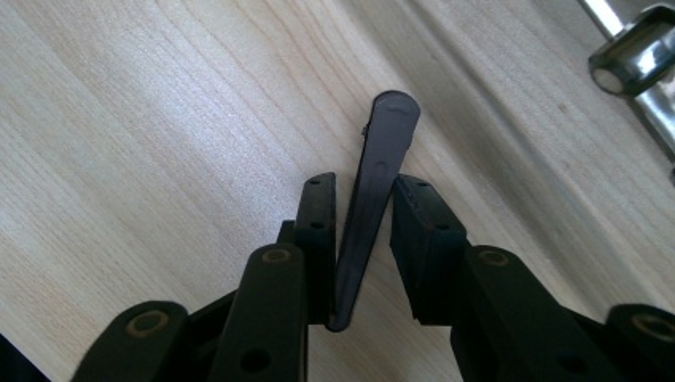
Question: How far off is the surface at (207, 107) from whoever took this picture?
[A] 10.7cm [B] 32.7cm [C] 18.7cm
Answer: [A] 10.7cm

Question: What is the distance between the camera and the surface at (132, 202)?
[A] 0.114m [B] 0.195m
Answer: [A] 0.114m

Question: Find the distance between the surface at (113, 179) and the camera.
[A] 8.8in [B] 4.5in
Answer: [B] 4.5in

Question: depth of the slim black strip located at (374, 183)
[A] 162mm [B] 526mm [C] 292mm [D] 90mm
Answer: [D] 90mm

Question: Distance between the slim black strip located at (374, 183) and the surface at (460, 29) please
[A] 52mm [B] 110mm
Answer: [A] 52mm

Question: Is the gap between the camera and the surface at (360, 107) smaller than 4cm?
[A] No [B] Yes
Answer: [A] No

